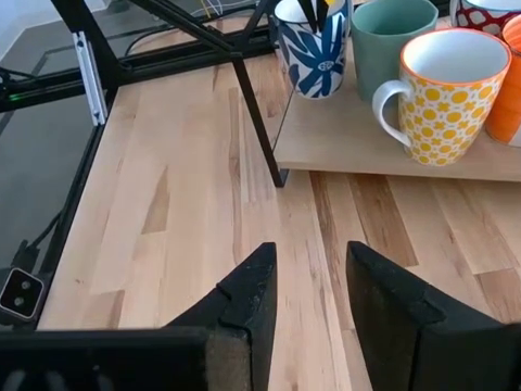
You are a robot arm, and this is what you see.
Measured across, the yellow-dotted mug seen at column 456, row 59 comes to 8.7 cm.
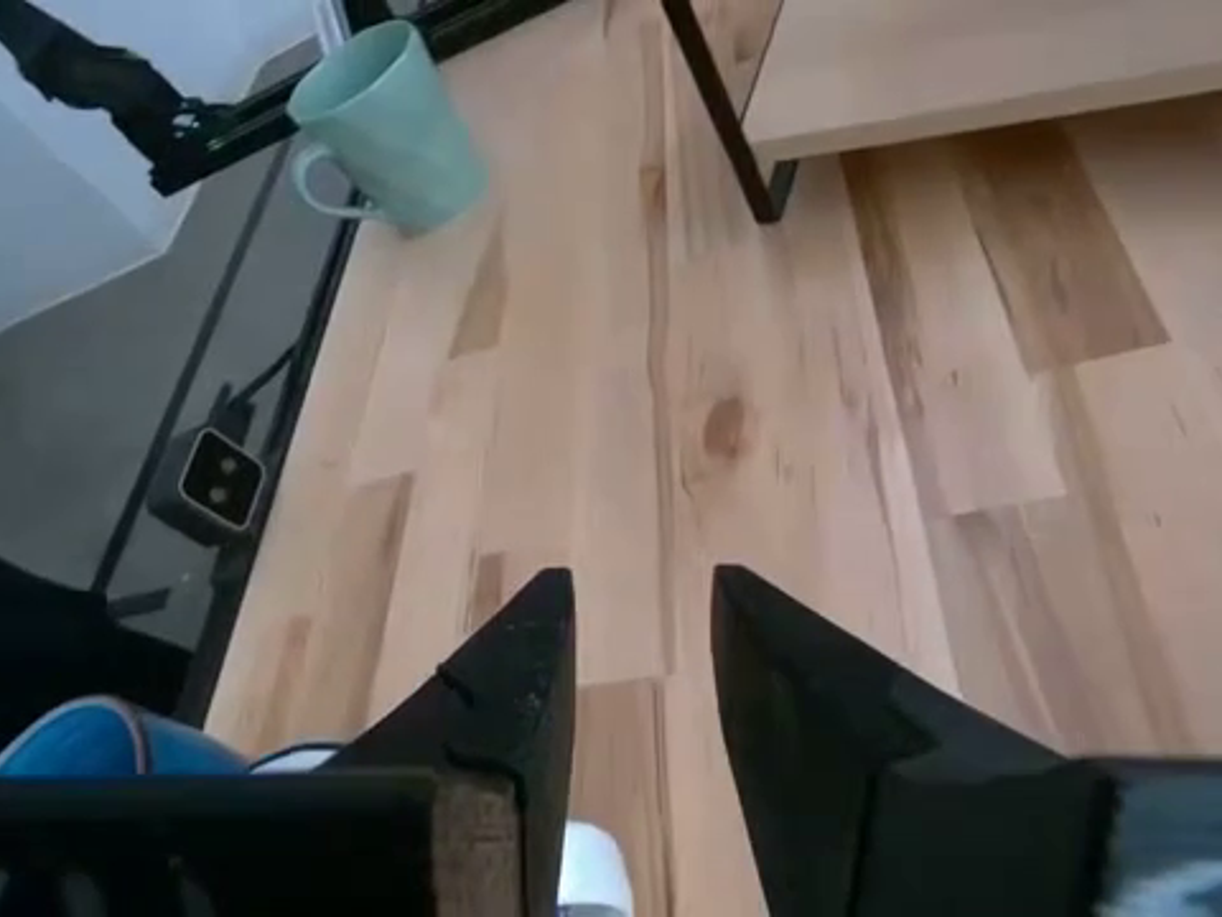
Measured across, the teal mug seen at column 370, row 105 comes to 10.6 cm.
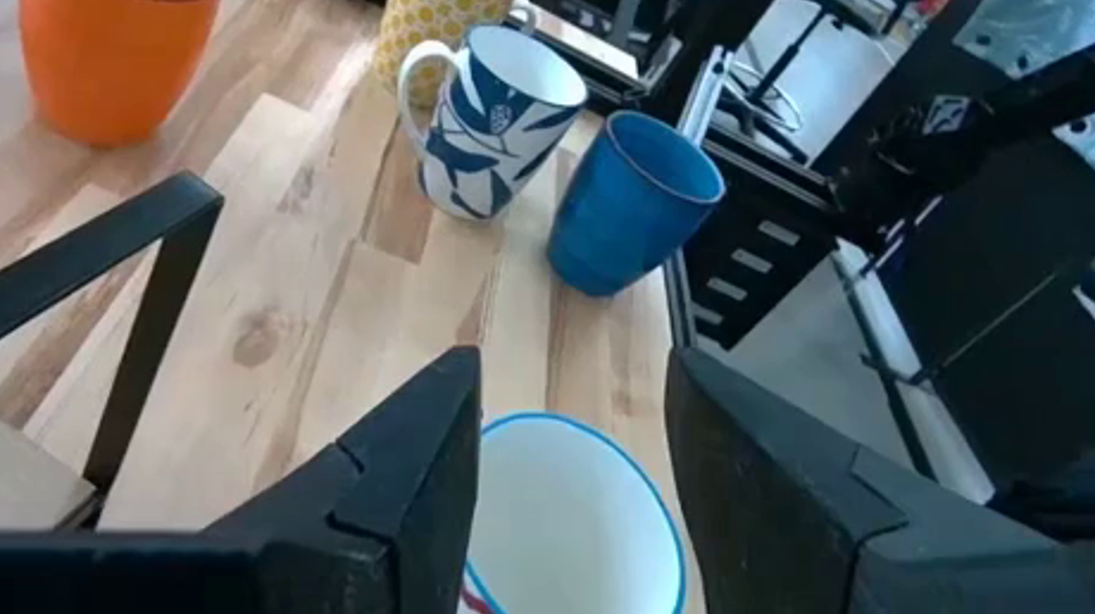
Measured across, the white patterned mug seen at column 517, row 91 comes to 10.4 cm.
